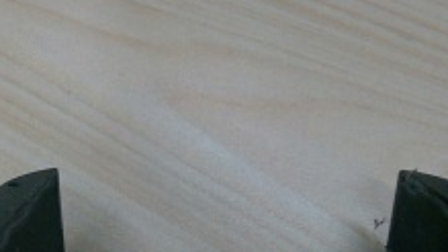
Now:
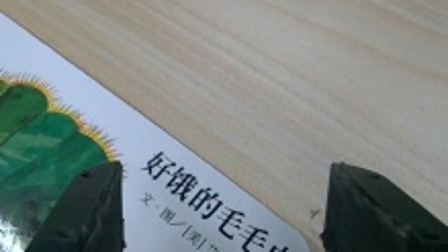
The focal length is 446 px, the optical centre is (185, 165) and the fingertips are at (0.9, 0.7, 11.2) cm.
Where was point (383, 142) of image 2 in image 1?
[80, 110]
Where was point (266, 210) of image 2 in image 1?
out of view
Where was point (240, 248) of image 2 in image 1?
out of view
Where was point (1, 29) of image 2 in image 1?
out of view
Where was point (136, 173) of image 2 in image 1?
out of view
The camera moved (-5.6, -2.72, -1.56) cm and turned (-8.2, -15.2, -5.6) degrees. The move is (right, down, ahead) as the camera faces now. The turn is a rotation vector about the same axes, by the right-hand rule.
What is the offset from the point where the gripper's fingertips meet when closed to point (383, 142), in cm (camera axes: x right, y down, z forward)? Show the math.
In image 1: (80, 110)
Lens distortion: small
Corrected for the turn = (80, 110) rotated by (8.2, 15.2, 5.6) degrees = (208, 41)
Shift in x = 208 - 383 = -175 px
Pixels from centre = 208 - 185 = 23 px
Depth = (focal length * move right - pixels from centre * move ahead) / shift = (446 * (-5.6) - 23 * (-1.56)) / (-175) = (-2497.6 - (-35.88)) / (-175) = -2461.72 / (-175) = 14.1 cm
Right of the camera = (x - centre x) * depth / focal length = (383 - 185) * 14.1 / 446 = 6.3 cm
Down from the camera = (y - centre y) * depth / focal length = (142 - 165) * 14.1 / 446 = -0.7 cm
From the fingertips = (right, down, depth) - fingertips = (6.3, -0.7, 14.1) - (0.9, 0.7, 11.2) = (5.4, -1.4, 2.9) cm
Between the fingers? no
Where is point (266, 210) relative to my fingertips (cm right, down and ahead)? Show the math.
In image 1: out of view, so can't triangulate
Depth by eye ~ 12.8 cm
Right of the camera = (x - centre x) * depth / focal length = (266 - 185) * 12.8 / 446 = 2.3 cm
Down from the camera = (y - centre y) * depth / focal length = (210 - 165) * 12.8 / 446 = 1.3 cm
From the fingertips = (right, down, depth) - fingertips = (2.3, 1.3, 12.8) - (0.9, 0.7, 11.2) = (1.4, 0.6, 1.6) cm
Between the fingers? maybe
